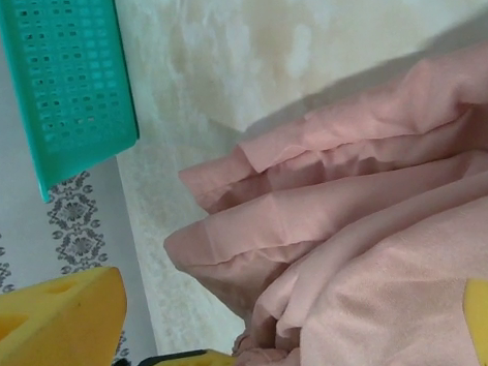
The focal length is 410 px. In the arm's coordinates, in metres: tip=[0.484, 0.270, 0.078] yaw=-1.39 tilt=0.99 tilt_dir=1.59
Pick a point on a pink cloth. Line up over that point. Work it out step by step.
Pink cloth: pixel (417, 233)
Going straight down, the gripper lands at: (383, 247)
Gap right in the picture: about 0.009 m
Gap up in the picture: about 0.009 m
Picture right, in the arm's axes = (cos(yaw), sin(yaw)) = (cos(-1.39), sin(-1.39)) = (0.180, -0.984)
Picture up, in the arm's axes = (-sin(yaw), cos(yaw)) = (0.984, 0.180)
Move = gap right * picture right + gap up * picture up = 0.009 * (0.180, -0.984) + 0.009 * (0.984, 0.180) = (0.010, -0.007) m
New position = tip + move = (0.484, 0.270) + (0.010, -0.007) = (0.494, 0.263) m
Length of the move = sqrt(0.010^2 + (-0.007)^2) = 0.012 m
Lined up before the move (within 0.02 m)? 0.012 < 0.02, so yes
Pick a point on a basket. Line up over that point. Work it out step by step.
Basket: pixel (44, 36)
Going straight down, the gripper lands at: (383, 247)
Gap right in the picture: about -0.384 m
Gap up in the picture: about 0.034 m
Picture right, in the arm's axes = (cos(yaw), sin(yaw)) = (cos(-1.39), sin(-1.39)) = (0.180, -0.984)
Picture up, in the arm's axes = (-sin(yaw), cos(yaw)) = (0.984, 0.180)
Move = gap right * picture right + gap up * picture up = -0.384 * (0.180, -0.984) + 0.034 * (0.984, 0.180) = (-0.036, 0.384) m
New position = tip + move = (0.484, 0.270) + (-0.036, 0.384) = (0.448, 0.654) m
Length of the move = sqrt((-0.036)^2 + 0.384^2) = 0.386 m
Lined up before the move (within 0.02 m)? 0.386 >= 0.02, so no
